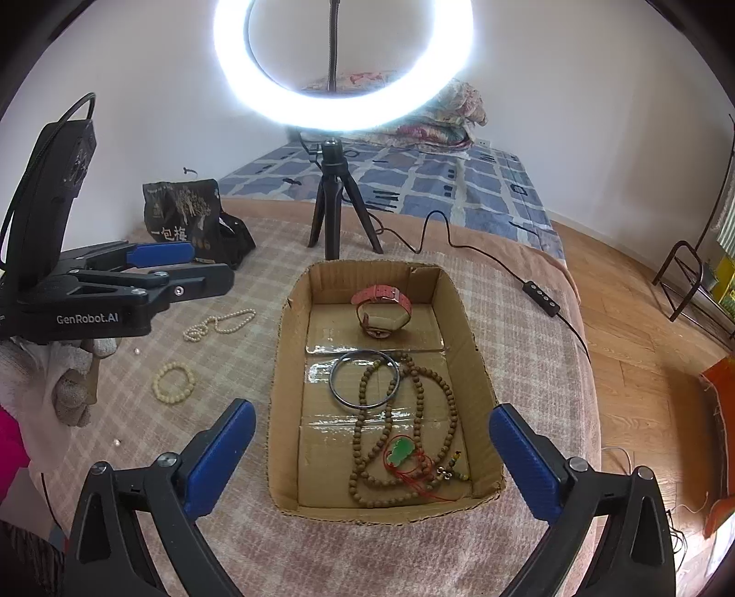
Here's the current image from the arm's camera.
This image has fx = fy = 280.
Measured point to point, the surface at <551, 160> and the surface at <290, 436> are 1683 millimeters apart.
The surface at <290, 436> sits 224 millimeters from the camera.
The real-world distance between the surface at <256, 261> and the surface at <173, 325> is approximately 168 millimeters.
